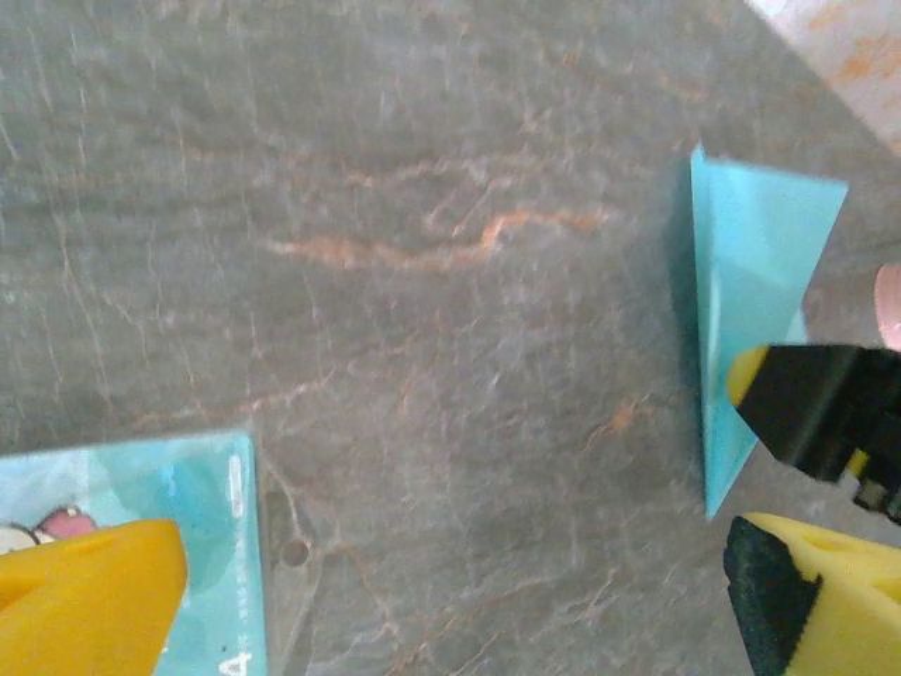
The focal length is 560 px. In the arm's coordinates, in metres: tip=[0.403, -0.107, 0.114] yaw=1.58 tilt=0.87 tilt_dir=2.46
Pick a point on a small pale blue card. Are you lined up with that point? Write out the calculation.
Small pale blue card: at (211, 492)
Going straight down, the gripper lands at: (265, 498)
Offset right in the picture ≈ -0.016 m
Offset up in the picture ≈ 0.002 m
Picture right, in the arm's axes = (cos(yaw), sin(yaw)) = (cos(1.58), sin(1.58)) = (-0.009, 1.000)
Picture up, in the arm's axes = (-sin(yaw), cos(yaw)) = (-1.000, -0.009)
Move = offset right × picture right + offset up × picture up = -0.016 × (-0.009, 1.000) + 0.002 × (-1.000, -0.009) = (-0.002, -0.016) m
Target = tip + move = (0.403, -0.107) + (-0.002, -0.016) = (0.401, -0.123) m
Length of the move = √((-0.002)² + (-0.016)²) = 0.016 m
Lined up (within 0.02 m)? 0.016 < 0.02, so yes
